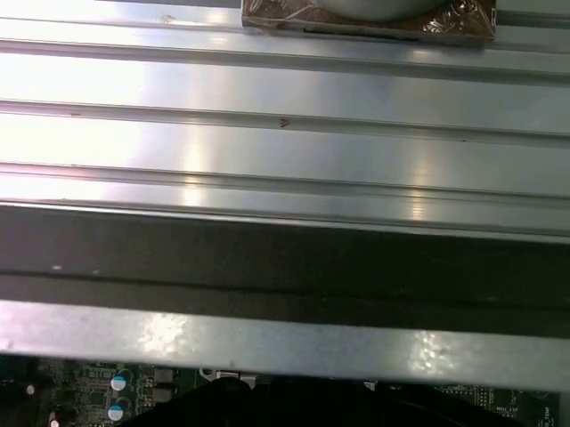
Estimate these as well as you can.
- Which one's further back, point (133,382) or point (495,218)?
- Point (495,218) is deeper.
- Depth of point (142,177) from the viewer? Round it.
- It's 22 cm away.
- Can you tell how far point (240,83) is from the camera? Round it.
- Its depth is about 22 cm.
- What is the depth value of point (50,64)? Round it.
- About 23 cm from the camera.
